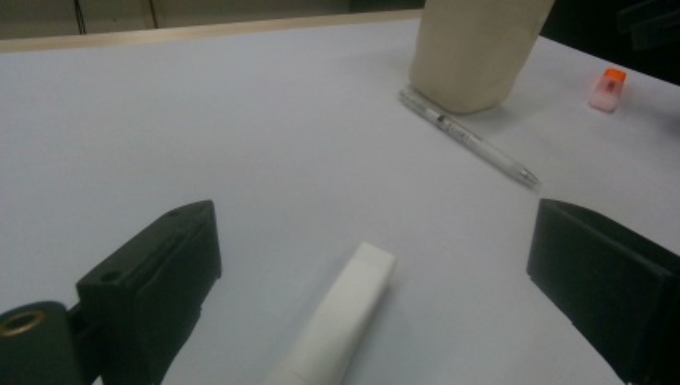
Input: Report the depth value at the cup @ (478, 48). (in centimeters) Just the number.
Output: 27.5
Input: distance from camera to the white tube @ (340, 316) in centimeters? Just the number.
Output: 13.8
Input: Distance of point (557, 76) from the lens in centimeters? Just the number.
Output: 43.5
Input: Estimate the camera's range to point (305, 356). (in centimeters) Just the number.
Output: 12.3
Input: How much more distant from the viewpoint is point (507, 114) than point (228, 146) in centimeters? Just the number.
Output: 9.2
